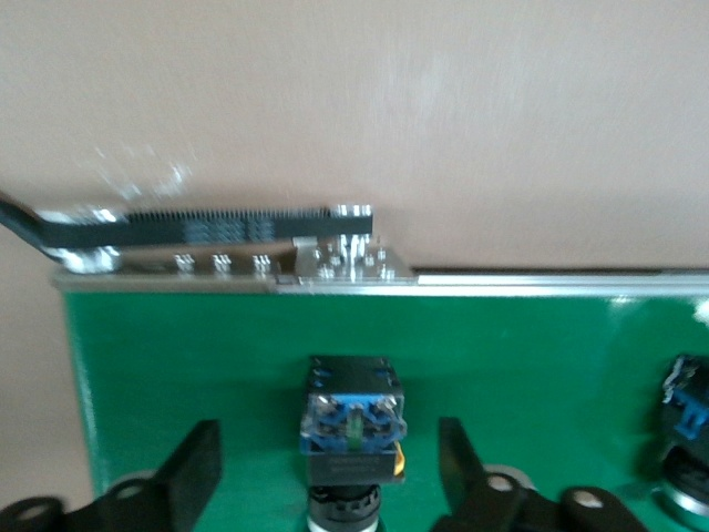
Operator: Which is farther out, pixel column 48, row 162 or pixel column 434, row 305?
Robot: Looks like pixel column 48, row 162.
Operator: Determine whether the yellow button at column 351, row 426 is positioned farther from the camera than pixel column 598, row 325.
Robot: no
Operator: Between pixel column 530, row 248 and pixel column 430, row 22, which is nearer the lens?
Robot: Pixel column 430, row 22 is closest.
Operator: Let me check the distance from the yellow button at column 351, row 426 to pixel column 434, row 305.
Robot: Just about 56 mm.
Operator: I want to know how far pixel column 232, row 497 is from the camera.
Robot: The camera is 184 mm from pixel column 232, row 497.
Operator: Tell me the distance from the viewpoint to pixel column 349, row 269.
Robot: It's 185 mm away.
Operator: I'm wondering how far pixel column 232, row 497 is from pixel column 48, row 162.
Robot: My estimate is 176 mm.
